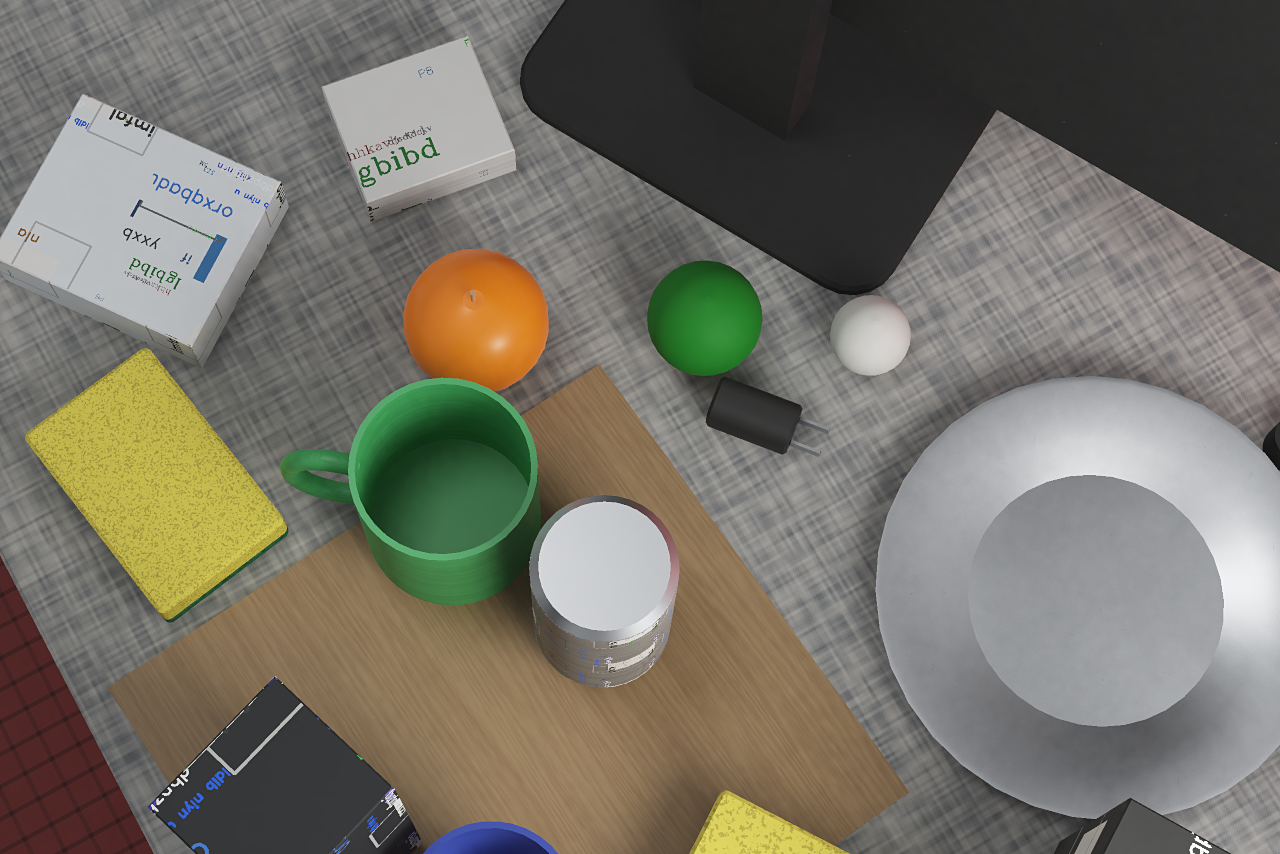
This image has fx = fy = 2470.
please estimate depth for the box at (141, 230)
[meters] Reply in plain English.
Answer:
1.21 m from the camera.
Not the length, the width: how wide is the sponge at (157, 484)? [meters] Reply in plain English.
Answer:
It's about 0.07 m across.
Checking: how far is the sponge at (157, 484) from the mug at (437, 489)? [meters] Reply in plain English.
Answer:
0.13 m or so.
